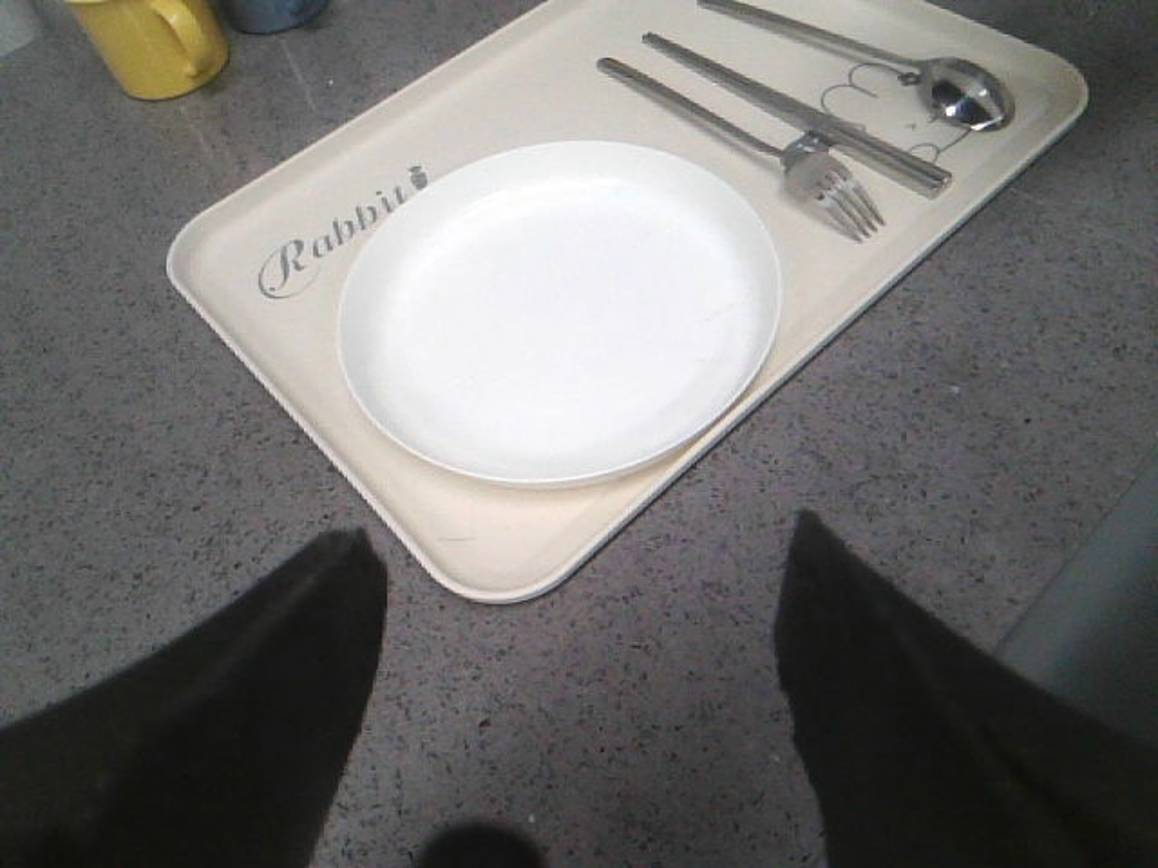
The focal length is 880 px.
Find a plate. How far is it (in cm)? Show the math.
Pixel: (561, 311)
Opposite edges: (341, 313), (778, 313)
Span in the image = 778 - 341 = 437 px
Physical span ~ 18.0 cm
Depth = focal length * physical span / span in the image = 880 * 18.0 / 437 = 36.2 cm
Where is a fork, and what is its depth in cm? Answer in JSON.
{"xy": [818, 179], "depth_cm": 39.1}
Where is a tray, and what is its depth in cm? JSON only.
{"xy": [259, 261], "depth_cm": 42.5}
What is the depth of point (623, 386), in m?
0.353
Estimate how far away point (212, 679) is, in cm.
7.8
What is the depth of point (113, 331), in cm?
41.2
